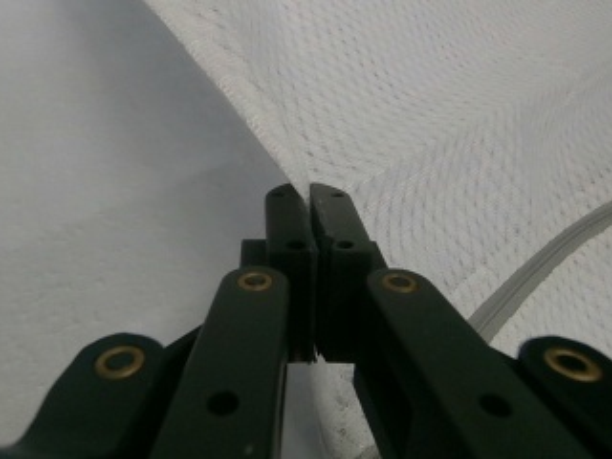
Estimate the distance between the camera and point (509, 326). (in metres) Number only.
0.16

How much farther off is point (503, 270) than point (274, 360)? (in metres) Number only.
0.11

How far into the scene is the zipper at (580, 234), counting from the camera? (in metres) Number only.
0.20

How much is the distance from the zipper at (580, 234) to point (509, 326)? (in metres) Number only.
0.07

Point (375, 132) is how far from the camera? (in metres) Number only.
0.17

Give me the range from the camera to point (127, 259). (in metres) Number only.
0.11

how far between point (274, 360) and point (513, 127)
(in metres) Number only.
0.19

